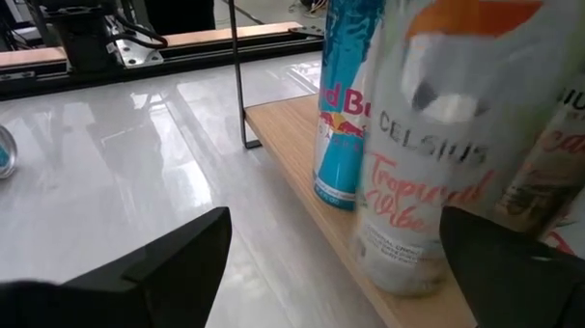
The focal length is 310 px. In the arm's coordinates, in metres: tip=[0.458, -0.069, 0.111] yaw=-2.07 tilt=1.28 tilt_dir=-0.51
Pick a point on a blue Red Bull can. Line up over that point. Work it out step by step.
Blue Red Bull can: pixel (337, 115)
Where the gripper would land: below the picture
Gap right in the picture ~ 0.005 m
Gap up in the picture ~ 0.074 m
Picture right, in the arm's axes = (cos(yaw), sin(yaw)) = (cos(-2.07), sin(-2.07)) = (-0.479, -0.878)
Picture up, in the arm's axes = (-sin(yaw), cos(yaw)) = (0.878, -0.479)
Move = gap right * picture right + gap up * picture up = 0.005 * (-0.479, -0.878) + 0.074 * (0.878, -0.479) = (0.063, -0.040) m
Goal = tip + move = (0.458, -0.069) + (0.063, -0.040) = (0.521, -0.109) m
Distance to move = sqrt(0.063**2 + (-0.040)**2) = 0.075 m
Lined up already (within 0.02 m)? 0.075 >= 0.02, so no
